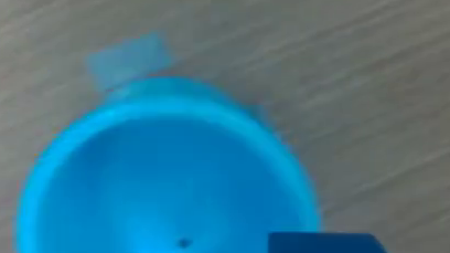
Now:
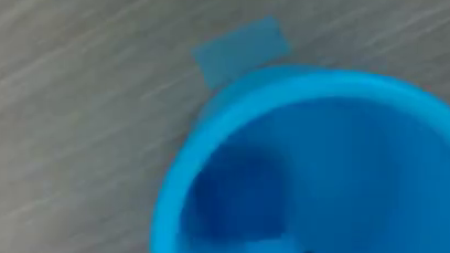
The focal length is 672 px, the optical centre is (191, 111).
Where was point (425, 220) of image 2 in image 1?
[267, 218]
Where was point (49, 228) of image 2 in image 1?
out of view
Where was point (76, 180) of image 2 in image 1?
out of view
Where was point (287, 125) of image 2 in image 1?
[165, 128]
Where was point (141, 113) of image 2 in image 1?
[39, 109]
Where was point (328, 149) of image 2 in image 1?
[201, 151]
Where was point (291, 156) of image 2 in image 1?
[169, 155]
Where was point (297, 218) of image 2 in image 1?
[172, 209]
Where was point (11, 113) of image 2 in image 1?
out of view
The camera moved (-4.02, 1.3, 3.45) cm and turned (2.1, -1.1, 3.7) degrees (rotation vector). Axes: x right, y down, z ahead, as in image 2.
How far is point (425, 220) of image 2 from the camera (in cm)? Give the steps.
Same point in image 1: (267, 218)
Lens distortion: small
With the camera's turn undone = (267, 218) rotated by (-2.1, 1.1, -3.7) degrees = (288, 238)
Disparity in x = 288 − 425 = -137 px
Pixels from centre = 288 − 191 = 97 px
Depth = (focal length × move right − pixels from centre × move ahead) ÷ disparity = (672 × (-4.02) − 97 × 3.45) ÷ (-137) = (-2701.44 − 334.65) ÷ (-137) = -3036.09 ÷ (-137) = 22.2 cm
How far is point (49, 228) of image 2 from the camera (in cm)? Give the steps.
Same point in image 1: out of view, so can't triangulate
Depth ≈ 26.3 cm
